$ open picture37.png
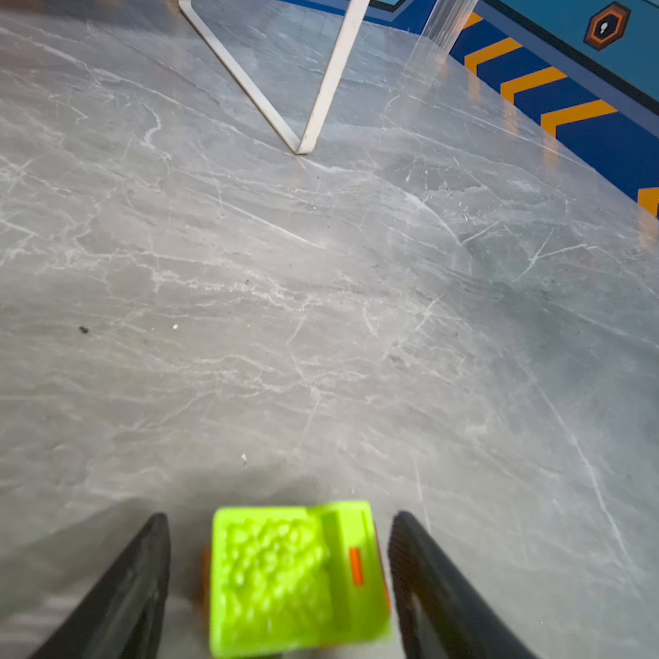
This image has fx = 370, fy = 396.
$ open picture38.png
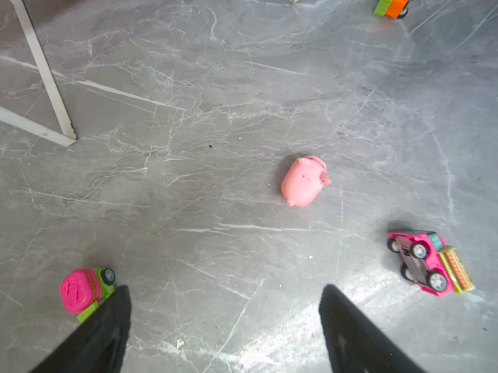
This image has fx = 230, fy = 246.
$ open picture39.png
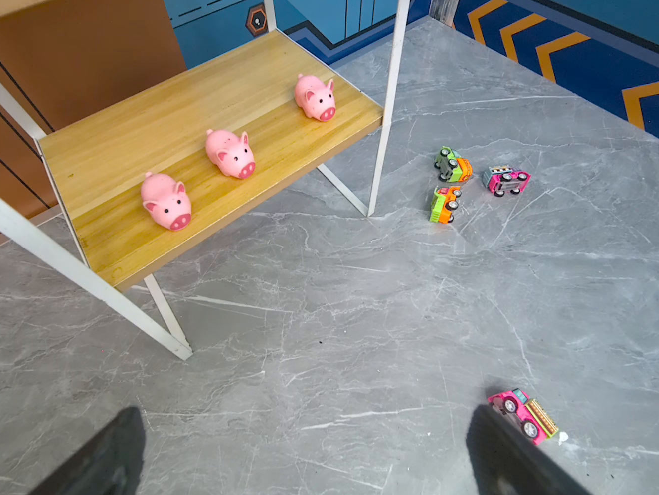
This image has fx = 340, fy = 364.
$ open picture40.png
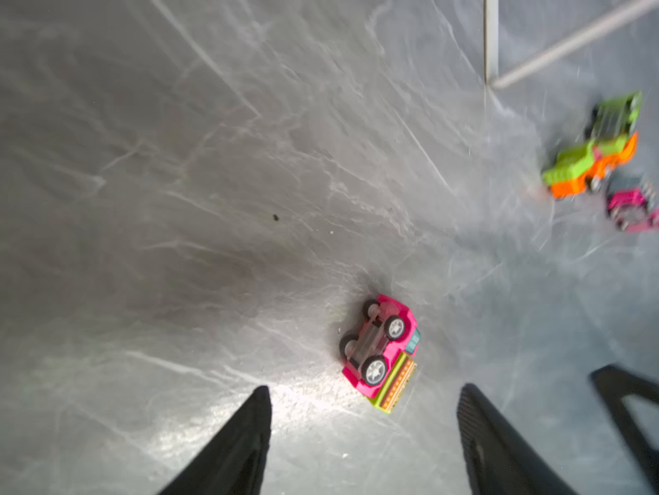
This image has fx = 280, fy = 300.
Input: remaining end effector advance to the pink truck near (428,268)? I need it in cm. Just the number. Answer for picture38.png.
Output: 6.2
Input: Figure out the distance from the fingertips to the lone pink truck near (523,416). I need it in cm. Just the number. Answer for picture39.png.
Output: 31.5
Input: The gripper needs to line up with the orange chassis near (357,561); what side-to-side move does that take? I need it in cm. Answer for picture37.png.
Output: right: 1.7
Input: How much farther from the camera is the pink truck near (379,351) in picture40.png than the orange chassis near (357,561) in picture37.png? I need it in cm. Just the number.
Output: 5.9
